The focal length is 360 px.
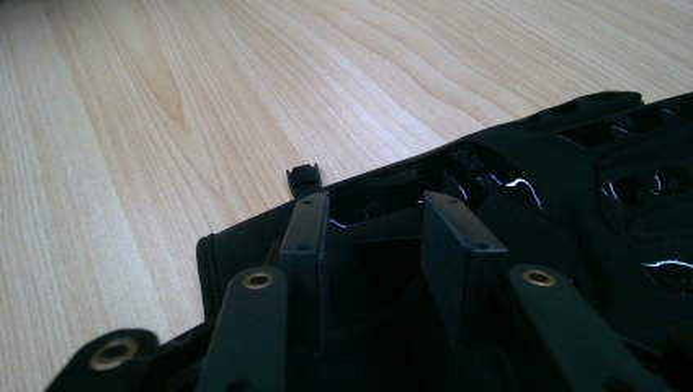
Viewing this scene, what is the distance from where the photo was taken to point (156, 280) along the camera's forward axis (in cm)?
13.5

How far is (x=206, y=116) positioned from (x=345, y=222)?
0.103 metres

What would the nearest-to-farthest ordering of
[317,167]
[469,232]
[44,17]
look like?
[469,232]
[317,167]
[44,17]

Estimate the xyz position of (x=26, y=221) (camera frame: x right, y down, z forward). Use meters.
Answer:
(-0.137, 0.011, 0.152)

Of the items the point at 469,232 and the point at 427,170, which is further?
the point at 427,170

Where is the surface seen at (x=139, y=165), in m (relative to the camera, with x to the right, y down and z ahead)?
(-0.094, -0.014, 0.162)

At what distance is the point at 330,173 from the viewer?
0.153m

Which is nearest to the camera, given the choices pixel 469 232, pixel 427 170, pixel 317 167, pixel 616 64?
pixel 469 232

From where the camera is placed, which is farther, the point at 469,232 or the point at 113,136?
the point at 113,136

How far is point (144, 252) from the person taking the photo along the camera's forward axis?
0.141 meters

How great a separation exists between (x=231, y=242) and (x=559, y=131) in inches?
5.09

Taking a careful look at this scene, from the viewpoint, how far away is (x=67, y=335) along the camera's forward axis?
4.99 inches

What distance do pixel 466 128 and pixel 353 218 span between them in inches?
3.12

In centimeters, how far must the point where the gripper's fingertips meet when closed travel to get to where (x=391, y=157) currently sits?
5.0

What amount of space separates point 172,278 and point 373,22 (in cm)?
16.7

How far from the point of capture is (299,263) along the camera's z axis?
0.069 metres

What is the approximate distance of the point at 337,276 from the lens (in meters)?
0.098

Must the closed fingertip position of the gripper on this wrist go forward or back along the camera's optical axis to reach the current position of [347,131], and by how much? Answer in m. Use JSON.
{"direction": "forward", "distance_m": 0.051}

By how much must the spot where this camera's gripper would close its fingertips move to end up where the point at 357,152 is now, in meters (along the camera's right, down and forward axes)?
(-0.004, -0.026, 0.045)

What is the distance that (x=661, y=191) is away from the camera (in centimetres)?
12.2

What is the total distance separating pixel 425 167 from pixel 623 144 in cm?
7.6

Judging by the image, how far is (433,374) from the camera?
8.5cm

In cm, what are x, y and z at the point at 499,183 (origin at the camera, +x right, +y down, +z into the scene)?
(4.8, -0.4, 11.2)

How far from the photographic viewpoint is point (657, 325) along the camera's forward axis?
8.6 centimetres

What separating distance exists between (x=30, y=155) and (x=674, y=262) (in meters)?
0.253

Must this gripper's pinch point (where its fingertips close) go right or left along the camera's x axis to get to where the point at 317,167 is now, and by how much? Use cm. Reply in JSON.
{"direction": "left", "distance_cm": 2.1}

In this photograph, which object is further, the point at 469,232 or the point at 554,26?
the point at 554,26
